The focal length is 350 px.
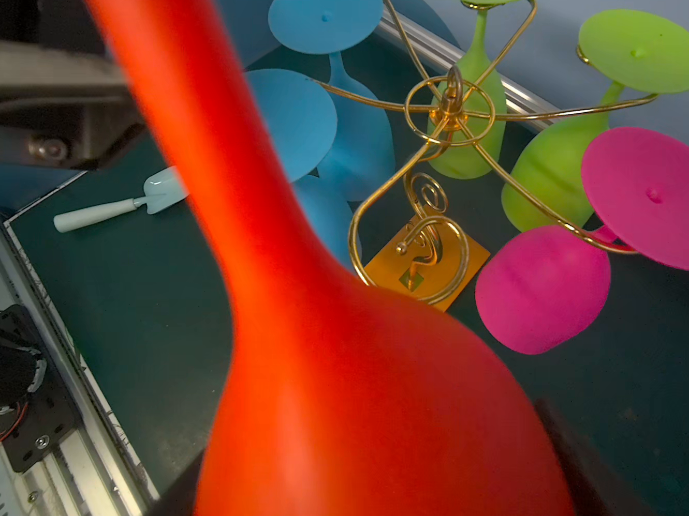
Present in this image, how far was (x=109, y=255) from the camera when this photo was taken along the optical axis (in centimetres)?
57.5

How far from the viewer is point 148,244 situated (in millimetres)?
574

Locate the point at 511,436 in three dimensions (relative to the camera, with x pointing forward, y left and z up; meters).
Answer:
(0.061, -0.030, -0.029)

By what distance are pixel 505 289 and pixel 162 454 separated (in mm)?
436

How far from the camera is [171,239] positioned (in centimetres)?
57.3

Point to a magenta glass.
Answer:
[541, 289]

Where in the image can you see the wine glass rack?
(450, 107)

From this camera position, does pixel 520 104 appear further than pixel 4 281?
No

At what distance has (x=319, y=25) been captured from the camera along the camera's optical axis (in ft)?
0.710

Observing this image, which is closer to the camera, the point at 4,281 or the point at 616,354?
the point at 616,354

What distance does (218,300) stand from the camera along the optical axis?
1.725 feet

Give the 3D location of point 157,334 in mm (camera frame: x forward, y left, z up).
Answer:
(519, 246, -92)

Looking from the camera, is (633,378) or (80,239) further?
(80,239)

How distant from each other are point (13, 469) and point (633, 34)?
0.715 meters

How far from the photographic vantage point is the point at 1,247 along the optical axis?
0.603m

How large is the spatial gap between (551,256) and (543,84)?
430mm

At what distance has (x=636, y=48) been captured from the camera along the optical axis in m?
0.186

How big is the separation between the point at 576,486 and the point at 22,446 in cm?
60.6

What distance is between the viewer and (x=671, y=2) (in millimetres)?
318
